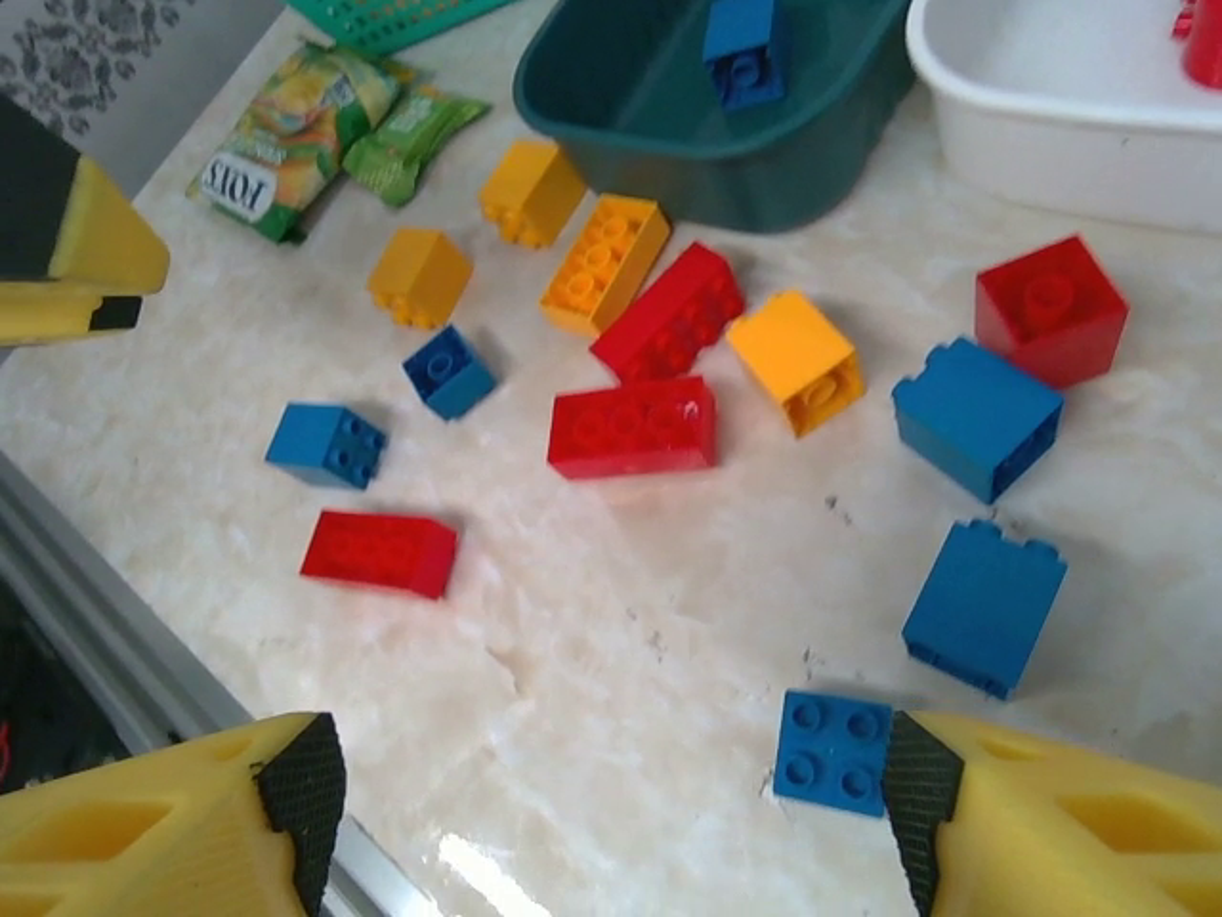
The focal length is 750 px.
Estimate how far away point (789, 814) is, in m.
0.236
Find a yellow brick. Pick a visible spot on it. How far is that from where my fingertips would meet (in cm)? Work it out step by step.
Where the fingertips would meet: at (616, 750), depth ≈ 9.3 cm
Yellow brick: at (791, 348), depth ≈ 26.7 cm
Forward = object depth − fingertip depth = 26.7 − 9.3 = 17.4 cm
Right of the fingertips ≈ 6.3 cm
Down from the fingertips ≈ -7.7 cm
Total distance = √(forward² + right² + down²) = √(17.4² + 6.3² + (-7.7)²) = 20.0 cm
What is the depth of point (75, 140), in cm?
60.0
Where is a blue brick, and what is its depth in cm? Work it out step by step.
Pixel: (974, 411)
Edge pixels: (921, 374), (1036, 459)
Span in pixels = √((1036 − 921)² + (459 − 374)²) = 143 px
Actual span ≈ 4.6 cm
Distance = focal length × actual span ÷ span in pixels = 750 × 4.6 ÷ 143 = 24.1 cm
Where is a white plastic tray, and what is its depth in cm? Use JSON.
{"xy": [1066, 104], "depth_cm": 22.4}
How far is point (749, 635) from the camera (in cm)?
26.4
